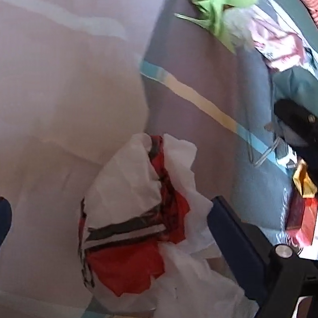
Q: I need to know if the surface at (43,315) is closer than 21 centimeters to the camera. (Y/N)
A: Y.
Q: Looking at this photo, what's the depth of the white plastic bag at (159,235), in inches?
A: 4.7 inches.
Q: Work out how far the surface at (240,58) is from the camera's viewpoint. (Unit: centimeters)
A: 29.3 centimeters.
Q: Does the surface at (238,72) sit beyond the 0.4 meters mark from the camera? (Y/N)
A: N.
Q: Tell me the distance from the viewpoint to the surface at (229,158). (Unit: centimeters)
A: 23.7 centimeters.
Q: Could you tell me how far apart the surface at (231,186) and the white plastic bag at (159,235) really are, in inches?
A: 5.2 inches.
